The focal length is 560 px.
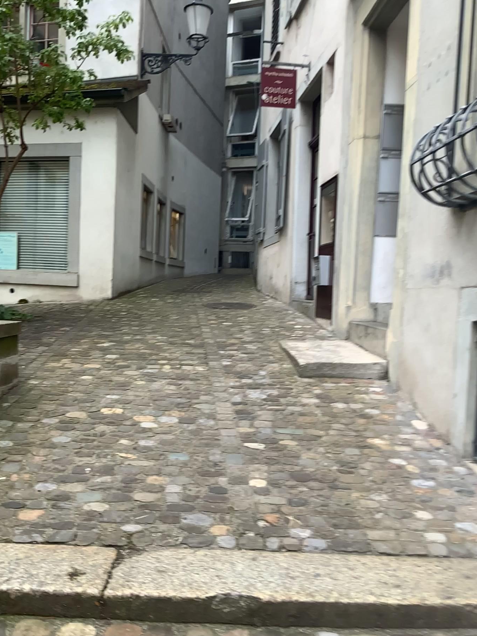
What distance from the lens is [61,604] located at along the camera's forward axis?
180cm

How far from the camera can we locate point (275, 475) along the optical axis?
106 inches

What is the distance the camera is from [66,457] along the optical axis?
8.94 ft

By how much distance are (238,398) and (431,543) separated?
5.54 ft

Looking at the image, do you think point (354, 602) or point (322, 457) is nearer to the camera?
point (354, 602)

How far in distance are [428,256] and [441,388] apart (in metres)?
0.81

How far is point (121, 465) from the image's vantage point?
2678 mm

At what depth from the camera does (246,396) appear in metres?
3.72

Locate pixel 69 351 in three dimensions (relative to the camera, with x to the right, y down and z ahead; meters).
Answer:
(-1.35, 0.27, 4.49)

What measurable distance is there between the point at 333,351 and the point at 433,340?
127 cm

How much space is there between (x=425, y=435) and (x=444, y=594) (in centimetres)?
144

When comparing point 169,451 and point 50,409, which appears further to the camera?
point 50,409

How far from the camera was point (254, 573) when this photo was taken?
1949mm

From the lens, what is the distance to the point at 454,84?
126 inches

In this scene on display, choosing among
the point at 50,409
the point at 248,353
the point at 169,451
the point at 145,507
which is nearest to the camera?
the point at 145,507

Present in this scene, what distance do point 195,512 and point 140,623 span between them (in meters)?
0.58

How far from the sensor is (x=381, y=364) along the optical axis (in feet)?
13.7

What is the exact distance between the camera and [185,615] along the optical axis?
1.80 m

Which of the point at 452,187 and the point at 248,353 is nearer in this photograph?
the point at 452,187

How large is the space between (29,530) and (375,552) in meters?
1.31

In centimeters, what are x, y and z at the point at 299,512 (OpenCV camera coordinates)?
(25, 82, 237)

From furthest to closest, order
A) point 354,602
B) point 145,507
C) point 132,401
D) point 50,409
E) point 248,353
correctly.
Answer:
point 248,353 → point 132,401 → point 50,409 → point 145,507 → point 354,602

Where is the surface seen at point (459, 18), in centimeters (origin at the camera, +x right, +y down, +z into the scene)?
(126, -171, 321)
